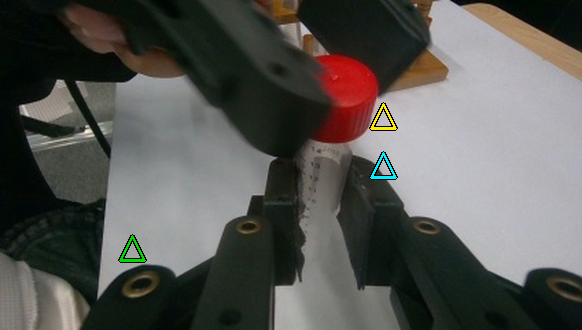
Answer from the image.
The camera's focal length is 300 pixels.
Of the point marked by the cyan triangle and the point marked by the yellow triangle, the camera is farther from the point marked by the yellow triangle.
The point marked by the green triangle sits 21.4 cm from the camera.
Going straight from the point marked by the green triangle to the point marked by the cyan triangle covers 20.8 cm.
